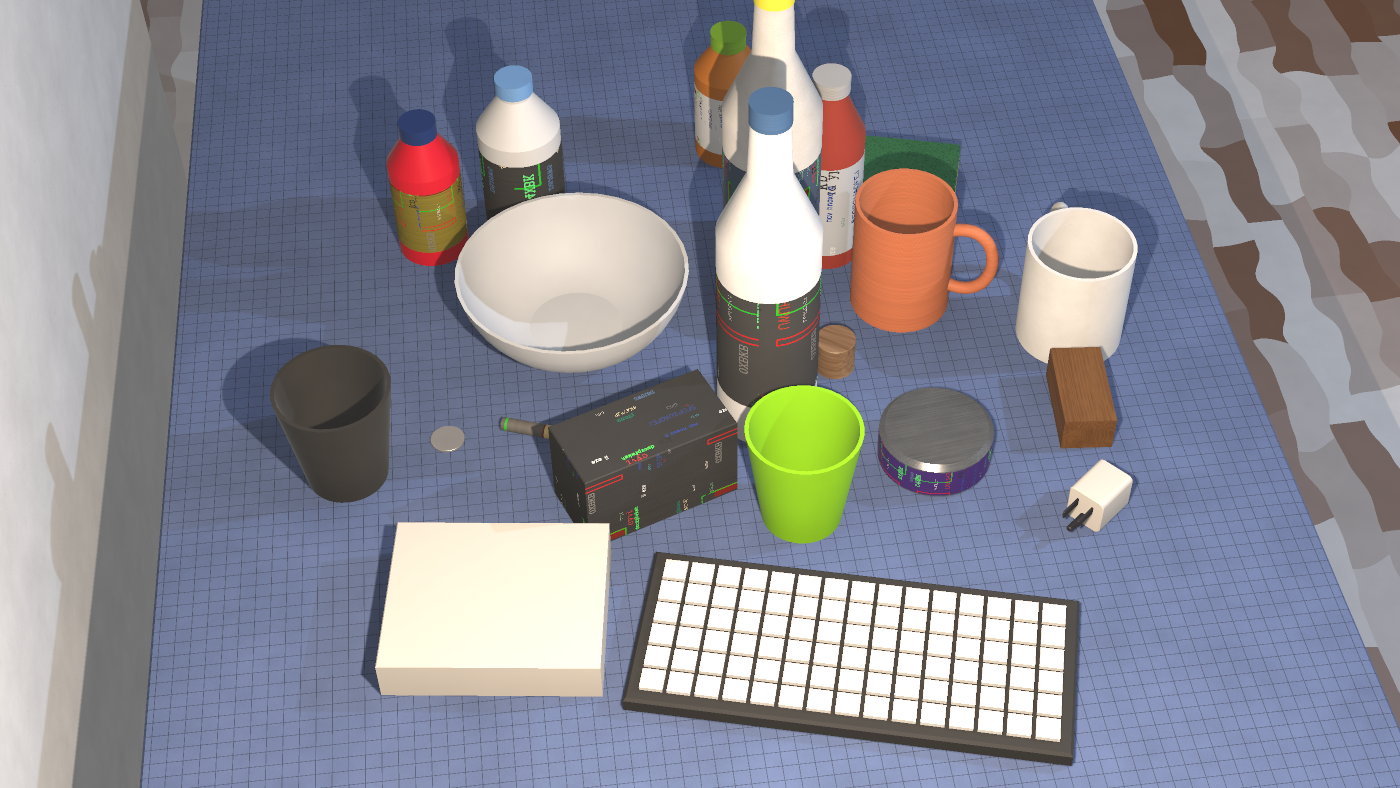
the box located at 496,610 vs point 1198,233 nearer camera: The box located at 496,610
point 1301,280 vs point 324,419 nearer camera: Point 324,419
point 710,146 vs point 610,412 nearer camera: Point 610,412
